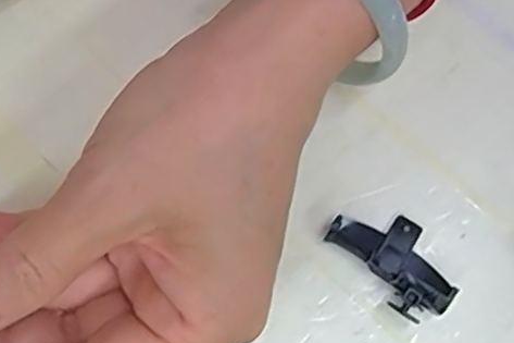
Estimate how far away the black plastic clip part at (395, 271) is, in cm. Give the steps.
Edges: (338, 215), (439, 315)
True size ≈ 4.5 cm
Size in the image = √((439 − 338)² + (315 − 215)²) = 142 px
Focal length ≈ 670 px
Distance from the camera = focal length × true size ÷ size in the image = 670 × 4.5 ÷ 142 = 21.2 cm
